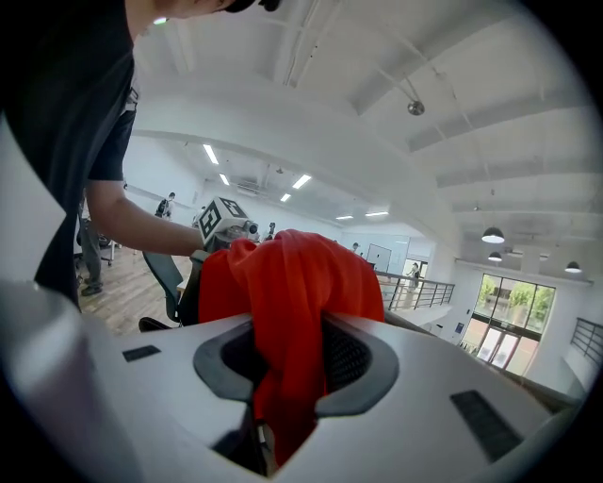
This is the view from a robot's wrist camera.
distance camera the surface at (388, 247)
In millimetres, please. 4980 mm
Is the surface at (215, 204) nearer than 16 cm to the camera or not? no
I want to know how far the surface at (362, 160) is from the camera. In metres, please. 2.191 m
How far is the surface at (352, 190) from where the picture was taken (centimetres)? 229.4 cm
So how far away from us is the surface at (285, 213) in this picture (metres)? 5.480 m
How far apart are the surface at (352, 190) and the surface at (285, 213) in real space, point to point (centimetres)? 352.9 cm
